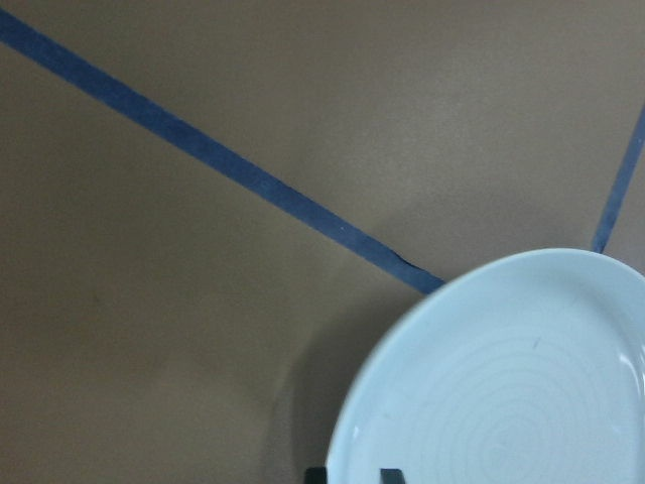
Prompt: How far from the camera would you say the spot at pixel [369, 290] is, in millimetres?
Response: 202 mm

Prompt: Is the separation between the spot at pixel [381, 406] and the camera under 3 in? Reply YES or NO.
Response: NO

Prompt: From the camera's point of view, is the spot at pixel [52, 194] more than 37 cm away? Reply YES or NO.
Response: NO

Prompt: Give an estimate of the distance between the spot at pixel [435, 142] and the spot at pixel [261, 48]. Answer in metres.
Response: 0.087 m

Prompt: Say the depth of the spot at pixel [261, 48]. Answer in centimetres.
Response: 18.9 cm

